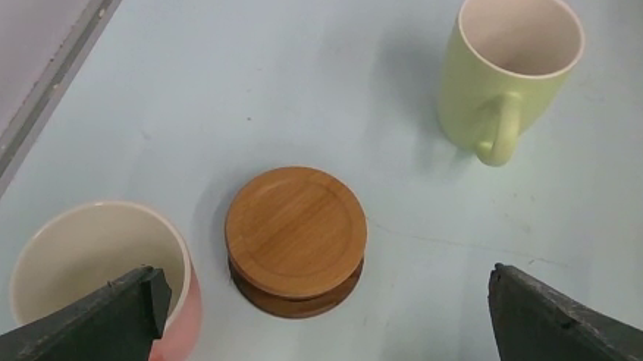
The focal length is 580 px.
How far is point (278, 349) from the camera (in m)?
0.360
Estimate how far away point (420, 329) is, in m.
0.371
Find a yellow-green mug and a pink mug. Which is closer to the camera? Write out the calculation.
Yellow-green mug: pixel (518, 38), depth ≈ 39.7 cm
Pink mug: pixel (84, 248), depth ≈ 29.8 cm
Compare the depths: 29.8 < 39.7
Closer to the camera: pink mug
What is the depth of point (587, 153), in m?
0.442
